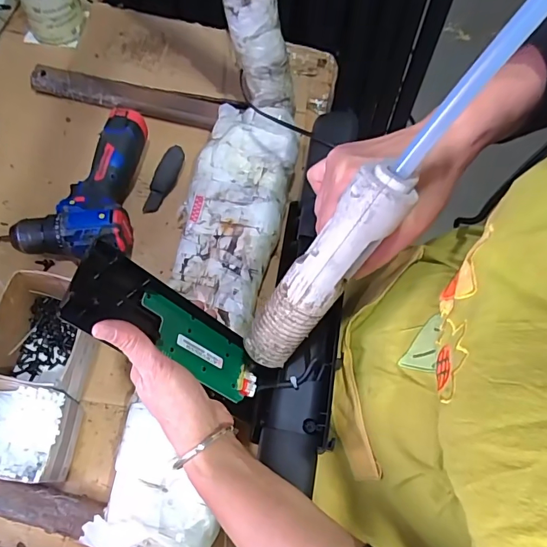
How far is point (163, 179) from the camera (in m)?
0.573
